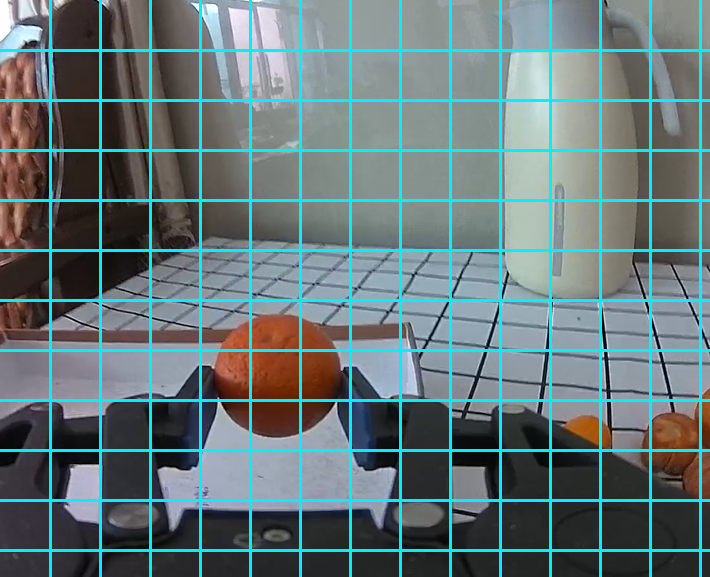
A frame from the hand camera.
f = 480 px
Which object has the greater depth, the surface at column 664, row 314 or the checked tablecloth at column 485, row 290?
the checked tablecloth at column 485, row 290
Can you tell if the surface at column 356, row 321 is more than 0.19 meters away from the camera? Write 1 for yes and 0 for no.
1
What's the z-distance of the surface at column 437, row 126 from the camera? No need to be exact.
0.53 meters
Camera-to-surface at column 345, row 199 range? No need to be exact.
0.61 meters
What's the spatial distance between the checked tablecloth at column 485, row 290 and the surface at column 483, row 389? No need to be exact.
0.15 meters
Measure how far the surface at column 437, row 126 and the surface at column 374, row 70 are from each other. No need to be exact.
0.10 meters
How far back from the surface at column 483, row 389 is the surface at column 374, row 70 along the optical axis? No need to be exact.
0.22 meters
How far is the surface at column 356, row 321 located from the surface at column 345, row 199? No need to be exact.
0.24 meters
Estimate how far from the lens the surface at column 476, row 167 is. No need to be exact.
0.53 meters
